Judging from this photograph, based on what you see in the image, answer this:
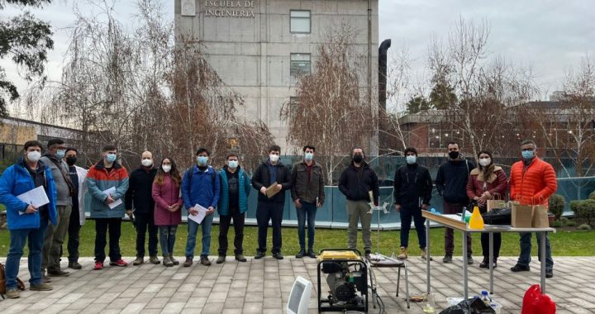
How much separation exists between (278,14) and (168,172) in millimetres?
25926

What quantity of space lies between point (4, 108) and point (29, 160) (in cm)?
1220

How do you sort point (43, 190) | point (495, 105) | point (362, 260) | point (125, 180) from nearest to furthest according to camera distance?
point (362, 260), point (43, 190), point (125, 180), point (495, 105)

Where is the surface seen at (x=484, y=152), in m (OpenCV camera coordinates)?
(3.20, -0.08, 8.40)

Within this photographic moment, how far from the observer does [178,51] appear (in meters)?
15.8

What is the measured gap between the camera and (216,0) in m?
31.9

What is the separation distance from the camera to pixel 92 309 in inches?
237

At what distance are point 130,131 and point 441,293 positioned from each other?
37.9 ft

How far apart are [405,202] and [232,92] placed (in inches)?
386

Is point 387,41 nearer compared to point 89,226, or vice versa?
point 89,226

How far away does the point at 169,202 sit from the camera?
341 inches

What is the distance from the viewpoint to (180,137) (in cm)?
1534

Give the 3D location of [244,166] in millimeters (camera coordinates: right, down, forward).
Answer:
(-1746, 311, 16109)

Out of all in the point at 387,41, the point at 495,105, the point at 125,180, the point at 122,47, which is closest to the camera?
the point at 125,180

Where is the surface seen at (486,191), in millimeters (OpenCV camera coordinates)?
(3185, 578, 8297)

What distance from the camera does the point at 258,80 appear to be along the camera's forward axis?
32.6 meters

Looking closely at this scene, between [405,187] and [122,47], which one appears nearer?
[405,187]

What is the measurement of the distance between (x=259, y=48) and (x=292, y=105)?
13904 millimetres

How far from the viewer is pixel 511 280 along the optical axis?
7.59 metres

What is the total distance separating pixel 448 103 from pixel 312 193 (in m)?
10.8

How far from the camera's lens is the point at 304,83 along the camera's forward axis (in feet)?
64.8

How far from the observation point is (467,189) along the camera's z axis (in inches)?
338

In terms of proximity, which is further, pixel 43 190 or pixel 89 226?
pixel 89 226
